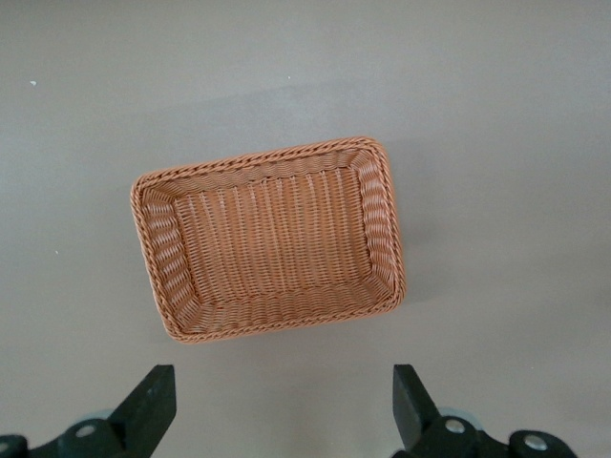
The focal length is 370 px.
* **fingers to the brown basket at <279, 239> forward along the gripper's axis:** 39.3 cm
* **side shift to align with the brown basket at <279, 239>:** 3.4 cm to the left
